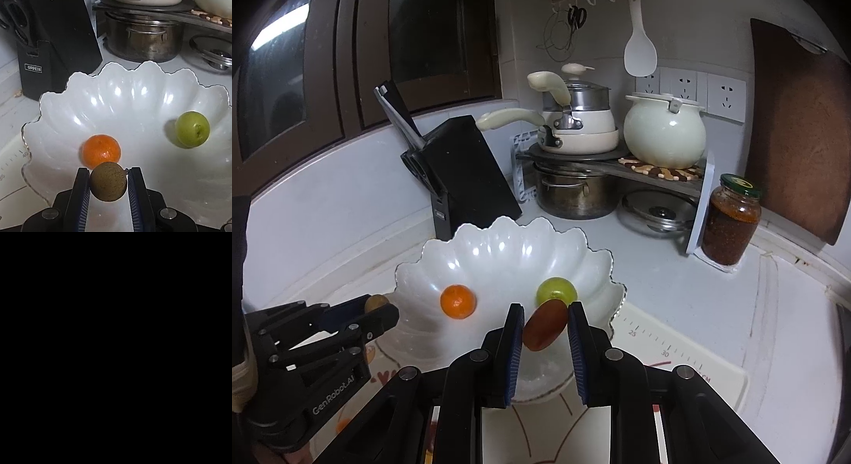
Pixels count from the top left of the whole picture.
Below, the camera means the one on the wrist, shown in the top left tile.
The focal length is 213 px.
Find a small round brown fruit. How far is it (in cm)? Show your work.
Location: (109, 181)
Endpoints: (108, 161), (108, 202)
Apparent span = 202 - 161 = 41 px
Real span ~ 2.3 cm
Distance from the camera = focal length * real span / apparent span = 213 * 2.3 / 41 = 11.9 cm
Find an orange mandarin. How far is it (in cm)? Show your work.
Location: (101, 150)
Endpoints: (79, 156), (119, 145)
Apparent span = sqrt((119 - 79)**2 + (156 - 145)**2) = 41 px
Real span ~ 5.0 cm
Distance from the camera = focal length * real span / apparent span = 213 * 5.0 / 41 = 26.0 cm
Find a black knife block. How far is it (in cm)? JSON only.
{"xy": [56, 31], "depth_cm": 29.8}
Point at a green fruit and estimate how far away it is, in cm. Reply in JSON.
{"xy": [192, 129], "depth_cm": 25.8}
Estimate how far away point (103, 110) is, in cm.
32.4
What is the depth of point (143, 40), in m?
0.435
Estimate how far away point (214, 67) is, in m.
0.470
